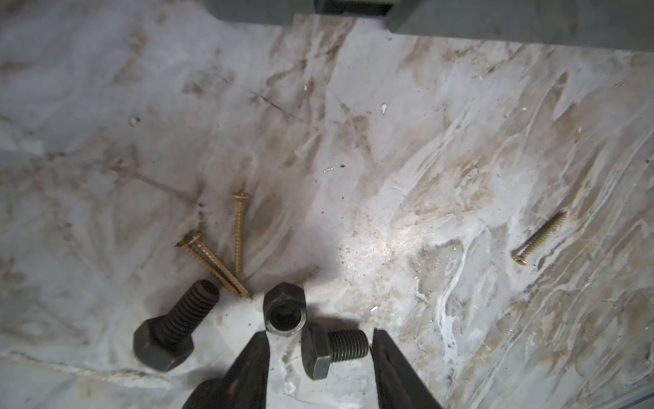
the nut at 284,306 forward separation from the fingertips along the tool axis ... 1.9 centimeters
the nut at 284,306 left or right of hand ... left
